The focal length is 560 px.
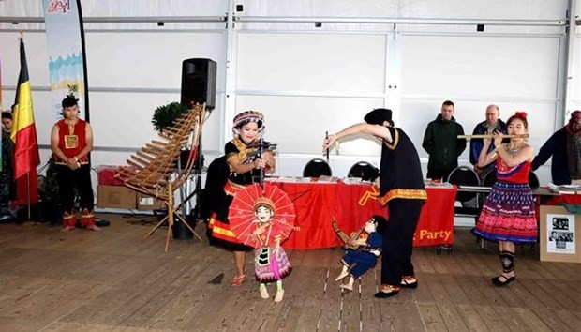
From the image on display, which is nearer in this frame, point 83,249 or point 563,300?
point 563,300

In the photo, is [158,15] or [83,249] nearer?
[83,249]

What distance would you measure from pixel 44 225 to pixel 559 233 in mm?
6130

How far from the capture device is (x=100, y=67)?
8.65 meters

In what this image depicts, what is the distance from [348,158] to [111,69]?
3.90 meters

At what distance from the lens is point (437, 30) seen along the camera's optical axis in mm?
7957

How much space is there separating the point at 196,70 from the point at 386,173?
3485mm

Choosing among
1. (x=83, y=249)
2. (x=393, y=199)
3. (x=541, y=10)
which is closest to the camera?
(x=393, y=199)

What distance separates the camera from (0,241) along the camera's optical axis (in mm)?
6109

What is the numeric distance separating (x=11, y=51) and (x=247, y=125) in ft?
21.4

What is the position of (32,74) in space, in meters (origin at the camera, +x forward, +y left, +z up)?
(8.88, 4.11, 1.46)

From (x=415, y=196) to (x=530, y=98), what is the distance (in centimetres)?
452

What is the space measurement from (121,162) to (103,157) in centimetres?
30

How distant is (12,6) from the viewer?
348 inches

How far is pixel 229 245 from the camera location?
4281 millimetres

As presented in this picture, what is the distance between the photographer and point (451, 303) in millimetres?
4254

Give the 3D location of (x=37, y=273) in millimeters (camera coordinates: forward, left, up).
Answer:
(4820, 2186, -929)

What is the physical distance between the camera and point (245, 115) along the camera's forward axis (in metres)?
4.15

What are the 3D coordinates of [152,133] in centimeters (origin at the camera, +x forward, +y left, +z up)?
(852, 212, 49)

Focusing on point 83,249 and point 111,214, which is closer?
point 83,249

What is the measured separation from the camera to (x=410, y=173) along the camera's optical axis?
14.0 feet

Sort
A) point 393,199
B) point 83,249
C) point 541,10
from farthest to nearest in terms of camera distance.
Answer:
point 541,10
point 83,249
point 393,199

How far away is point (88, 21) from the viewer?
28.3ft
